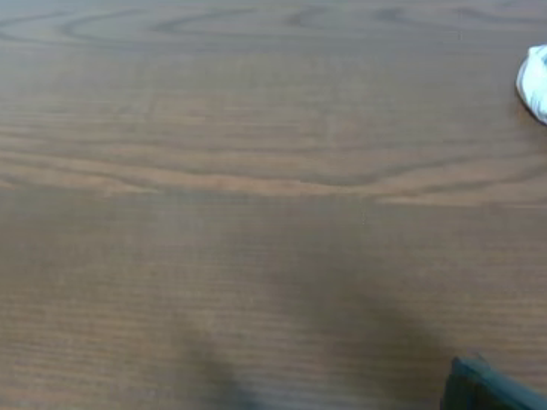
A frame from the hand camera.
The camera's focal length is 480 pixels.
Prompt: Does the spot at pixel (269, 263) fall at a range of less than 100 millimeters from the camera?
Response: No

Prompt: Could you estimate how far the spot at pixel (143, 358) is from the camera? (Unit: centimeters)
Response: 23.3

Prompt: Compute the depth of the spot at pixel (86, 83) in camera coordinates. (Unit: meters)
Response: 0.415

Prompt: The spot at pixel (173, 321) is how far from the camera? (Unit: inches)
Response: 9.8

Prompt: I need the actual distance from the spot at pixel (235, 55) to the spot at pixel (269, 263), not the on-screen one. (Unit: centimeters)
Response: 24.5

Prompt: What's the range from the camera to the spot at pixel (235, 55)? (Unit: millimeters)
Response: 451

